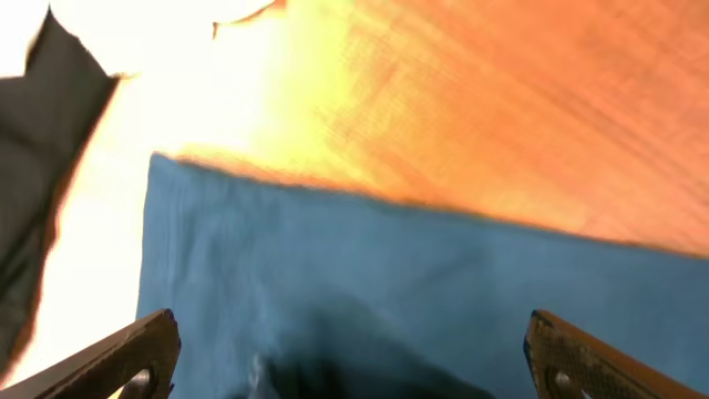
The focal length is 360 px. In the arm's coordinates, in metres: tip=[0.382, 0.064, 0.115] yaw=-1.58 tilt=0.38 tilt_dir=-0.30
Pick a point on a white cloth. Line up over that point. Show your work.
White cloth: at (134, 32)
Going straight down, the gripper lands at: (330, 235)
Offset right in the picture ~ -0.105 m
Offset up in the picture ~ 0.113 m
Picture right, in the arm's axes = (cos(yaw), sin(yaw)) = (cos(-1.58), sin(-1.58)) = (-0.009, -1.000)
Picture up, in the arm's axes = (-sin(yaw), cos(yaw)) = (1.000, -0.009)
Move = offset right * picture right + offset up * picture up = -0.105 * (-0.009, -1.000) + 0.113 * (1.000, -0.009) = (0.114, 0.104) m
New position = tip + move = (0.382, 0.064) + (0.114, 0.104) = (0.496, 0.168) m
Distance to move = sqrt(0.114**2 + 0.104**2) = 0.154 m
Lined up already (within 0.02 m)? 0.154 >= 0.02, so no
